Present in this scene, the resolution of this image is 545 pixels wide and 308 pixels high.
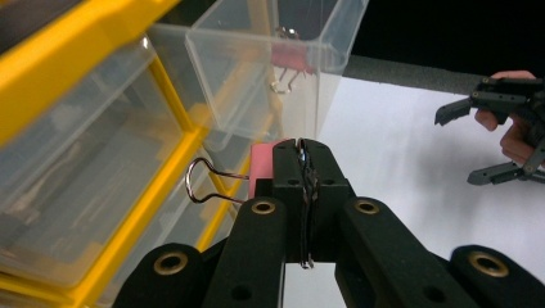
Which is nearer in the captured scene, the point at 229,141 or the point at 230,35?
the point at 230,35

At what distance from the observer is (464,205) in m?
0.37

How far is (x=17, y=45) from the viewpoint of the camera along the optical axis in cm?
10.2

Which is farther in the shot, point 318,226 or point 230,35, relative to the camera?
point 230,35

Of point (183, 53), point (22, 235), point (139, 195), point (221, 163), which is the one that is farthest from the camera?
point (221, 163)

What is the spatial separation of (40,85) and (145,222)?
0.10 metres

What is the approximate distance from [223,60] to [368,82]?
0.45m

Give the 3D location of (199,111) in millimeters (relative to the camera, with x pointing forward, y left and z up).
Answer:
(186, 48, 29)

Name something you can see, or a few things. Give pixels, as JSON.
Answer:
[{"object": "pink binder clip", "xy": [260, 168]}]

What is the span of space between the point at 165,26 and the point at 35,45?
5.6 cm

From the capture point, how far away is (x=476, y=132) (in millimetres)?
435

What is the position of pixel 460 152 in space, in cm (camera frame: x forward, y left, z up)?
(41.8, -28.4, 0.4)

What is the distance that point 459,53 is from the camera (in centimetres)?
119.7

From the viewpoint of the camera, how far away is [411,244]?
0.06 m

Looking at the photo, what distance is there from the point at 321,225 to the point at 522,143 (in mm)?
380

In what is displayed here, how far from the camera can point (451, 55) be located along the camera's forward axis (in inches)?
48.03

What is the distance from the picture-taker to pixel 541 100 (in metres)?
0.28

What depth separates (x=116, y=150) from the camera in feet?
0.49
